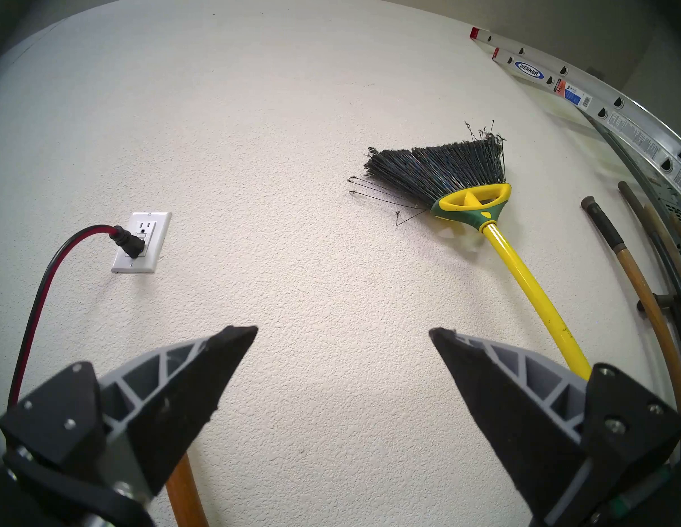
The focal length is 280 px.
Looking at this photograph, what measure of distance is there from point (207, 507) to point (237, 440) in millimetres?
85

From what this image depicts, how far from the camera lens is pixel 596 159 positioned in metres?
0.869

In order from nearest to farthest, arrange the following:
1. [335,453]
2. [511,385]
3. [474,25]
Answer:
1. [511,385]
2. [335,453]
3. [474,25]

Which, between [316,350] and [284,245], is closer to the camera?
[316,350]

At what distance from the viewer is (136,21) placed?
3.114ft

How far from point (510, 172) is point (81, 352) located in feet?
3.114

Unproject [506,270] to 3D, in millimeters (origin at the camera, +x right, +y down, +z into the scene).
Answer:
(315, 13, 496)

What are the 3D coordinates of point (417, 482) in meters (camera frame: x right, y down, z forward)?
(0.093, 0.268, 0.301)

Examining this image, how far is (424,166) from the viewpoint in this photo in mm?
546

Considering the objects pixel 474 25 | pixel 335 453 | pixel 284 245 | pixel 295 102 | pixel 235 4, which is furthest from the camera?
pixel 474 25

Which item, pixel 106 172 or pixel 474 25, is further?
pixel 474 25

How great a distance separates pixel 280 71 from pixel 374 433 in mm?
922

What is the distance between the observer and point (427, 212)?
21.24 inches

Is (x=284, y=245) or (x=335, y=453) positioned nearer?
(x=335, y=453)

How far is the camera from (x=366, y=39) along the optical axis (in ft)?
3.383

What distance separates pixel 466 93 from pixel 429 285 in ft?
2.758

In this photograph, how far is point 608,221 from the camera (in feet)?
1.930

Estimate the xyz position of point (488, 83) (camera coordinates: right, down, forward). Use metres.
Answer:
(0.607, -0.740, 1.000)

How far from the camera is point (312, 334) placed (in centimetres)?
37.8

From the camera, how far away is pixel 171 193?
1.522 ft

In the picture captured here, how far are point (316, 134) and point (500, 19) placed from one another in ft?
7.387

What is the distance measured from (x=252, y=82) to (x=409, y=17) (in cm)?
137.4

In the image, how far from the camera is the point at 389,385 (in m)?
0.359
